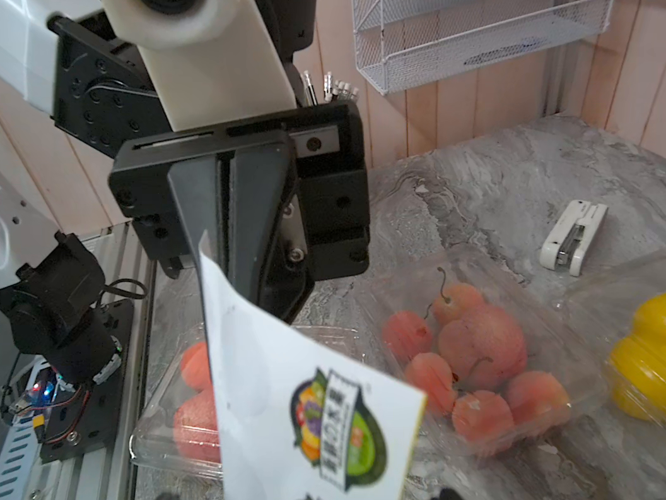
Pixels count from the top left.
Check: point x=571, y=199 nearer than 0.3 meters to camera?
No
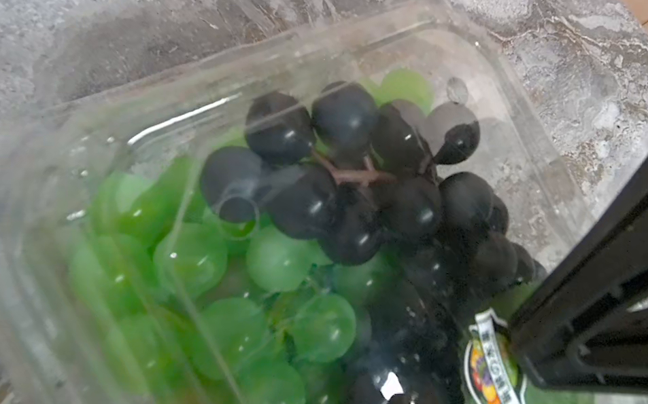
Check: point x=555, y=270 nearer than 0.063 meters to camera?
No
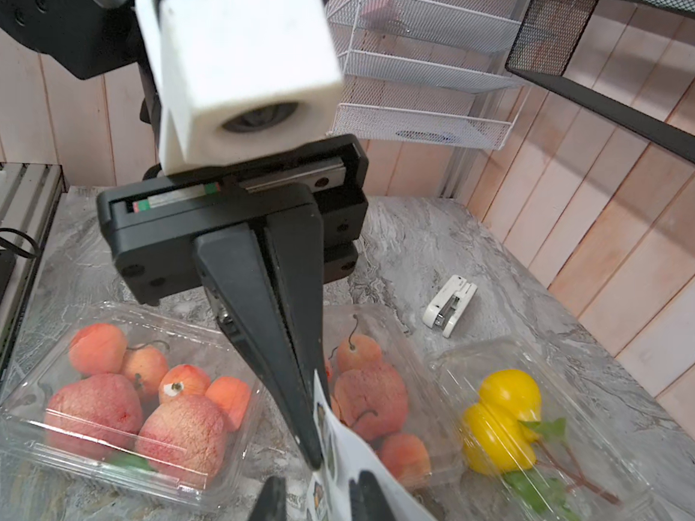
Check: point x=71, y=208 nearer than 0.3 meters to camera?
No
